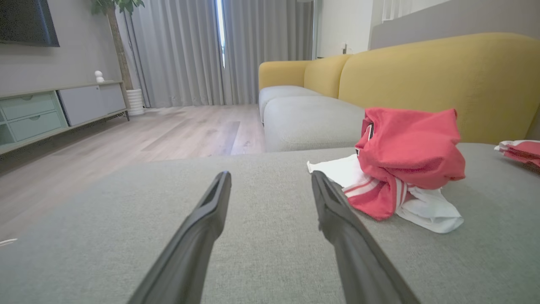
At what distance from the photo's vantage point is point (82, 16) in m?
2.274

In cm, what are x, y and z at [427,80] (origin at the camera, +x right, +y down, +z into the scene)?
(60.7, -31.0, 77.1)

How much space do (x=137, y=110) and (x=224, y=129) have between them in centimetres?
169.4

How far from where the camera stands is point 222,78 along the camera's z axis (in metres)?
3.522

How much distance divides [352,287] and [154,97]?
166.50 inches

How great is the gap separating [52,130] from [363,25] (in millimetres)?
2763

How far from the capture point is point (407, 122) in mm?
285

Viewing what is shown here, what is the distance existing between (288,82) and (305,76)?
9.08 inches

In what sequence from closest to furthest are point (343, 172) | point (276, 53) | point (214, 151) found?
1. point (343, 172)
2. point (214, 151)
3. point (276, 53)

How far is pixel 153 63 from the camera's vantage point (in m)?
3.355

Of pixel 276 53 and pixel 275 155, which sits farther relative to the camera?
pixel 276 53

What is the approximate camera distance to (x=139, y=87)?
3414mm

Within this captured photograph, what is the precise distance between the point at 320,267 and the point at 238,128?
6.700 ft

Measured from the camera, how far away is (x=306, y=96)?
5.413 feet

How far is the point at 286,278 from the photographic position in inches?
7.61

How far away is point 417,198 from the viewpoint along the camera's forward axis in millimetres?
251

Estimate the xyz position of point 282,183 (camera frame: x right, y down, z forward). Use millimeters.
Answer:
(21, 37, 338)

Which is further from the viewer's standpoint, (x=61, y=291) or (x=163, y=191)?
(x=163, y=191)

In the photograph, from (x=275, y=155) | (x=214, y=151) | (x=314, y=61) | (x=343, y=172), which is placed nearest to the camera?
(x=343, y=172)

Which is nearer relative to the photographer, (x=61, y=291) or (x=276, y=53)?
(x=61, y=291)

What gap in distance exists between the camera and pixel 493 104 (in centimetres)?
61.1

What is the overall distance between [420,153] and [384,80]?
3.281 feet

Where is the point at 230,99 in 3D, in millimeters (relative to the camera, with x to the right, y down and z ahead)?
(-697, -1092, 3672)
